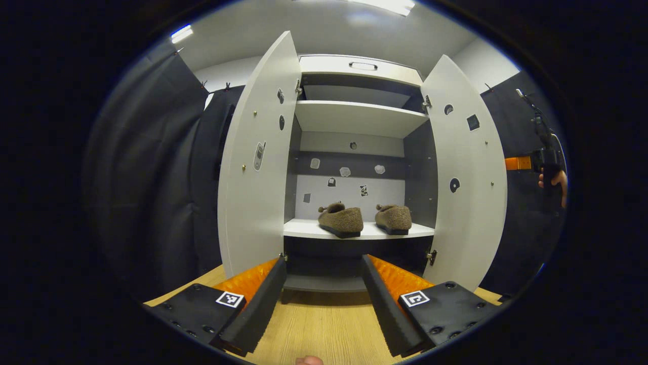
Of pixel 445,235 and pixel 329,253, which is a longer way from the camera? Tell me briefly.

Pixel 329,253 lies farther out.

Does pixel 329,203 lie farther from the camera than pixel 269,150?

Yep.

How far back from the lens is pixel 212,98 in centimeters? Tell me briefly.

Roughly 79.4 cm.

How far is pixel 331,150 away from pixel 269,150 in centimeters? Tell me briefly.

I'd say 49.0 cm.

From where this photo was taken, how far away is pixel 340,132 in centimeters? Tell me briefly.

75.5 cm.

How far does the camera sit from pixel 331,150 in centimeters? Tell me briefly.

That's 76.1 cm.

